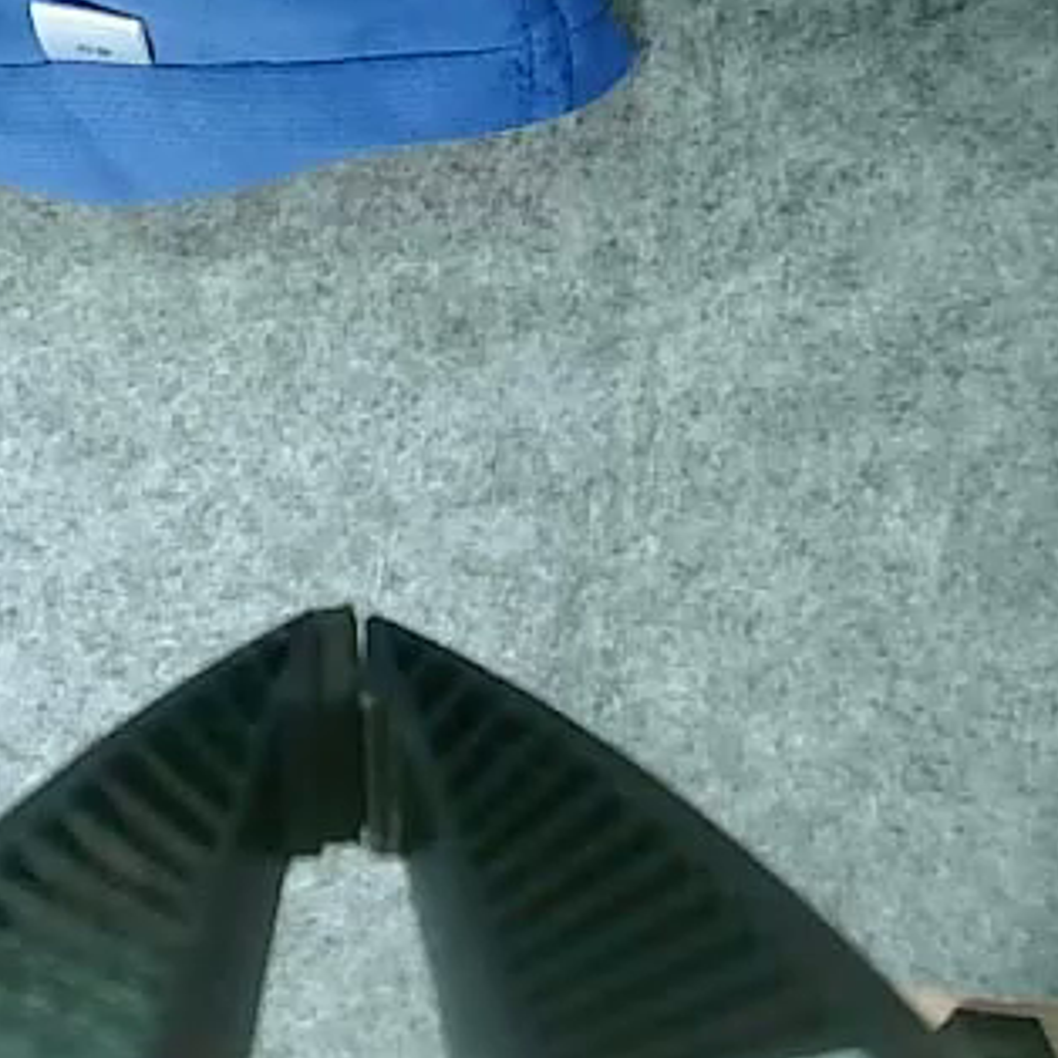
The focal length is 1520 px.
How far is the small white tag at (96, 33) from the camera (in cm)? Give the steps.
Physical size ≈ 1.4 cm
Opposite edges: (34, 31), (145, 35)
Size in the image = sqrt((145 - 34)^2 + (35 - 31)^2) = 111 px
Depth = focal length * physical size / size in the image = 1520 * 1.4 / 111 = 19.2 cm
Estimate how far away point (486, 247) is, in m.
0.23
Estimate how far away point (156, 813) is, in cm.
10.7
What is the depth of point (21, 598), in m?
0.25
